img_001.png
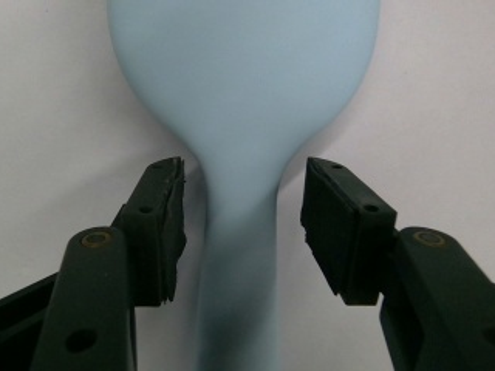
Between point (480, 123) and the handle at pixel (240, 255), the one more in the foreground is the handle at pixel (240, 255).
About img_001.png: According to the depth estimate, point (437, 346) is 5.4 centimeters from the camera.
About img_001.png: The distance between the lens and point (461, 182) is 14.2 centimeters.
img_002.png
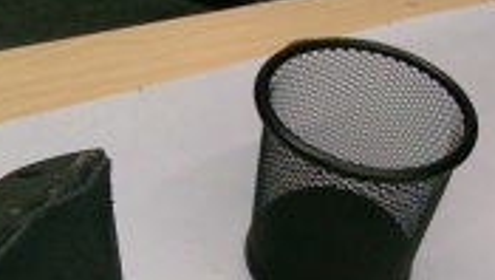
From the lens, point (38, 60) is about 45.2 centimeters away.
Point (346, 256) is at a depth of 24.9 centimeters.
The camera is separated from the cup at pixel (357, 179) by 21.3 centimeters.
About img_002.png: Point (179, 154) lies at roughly 35.7 centimeters from the camera.
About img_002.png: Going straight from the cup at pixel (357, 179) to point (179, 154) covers 16.2 centimeters.
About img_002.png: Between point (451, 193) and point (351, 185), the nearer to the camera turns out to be point (351, 185).
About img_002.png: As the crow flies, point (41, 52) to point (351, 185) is 30.5 centimeters.
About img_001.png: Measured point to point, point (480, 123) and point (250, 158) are 11.1 centimeters apart.
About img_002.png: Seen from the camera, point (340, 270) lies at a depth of 25.4 centimeters.
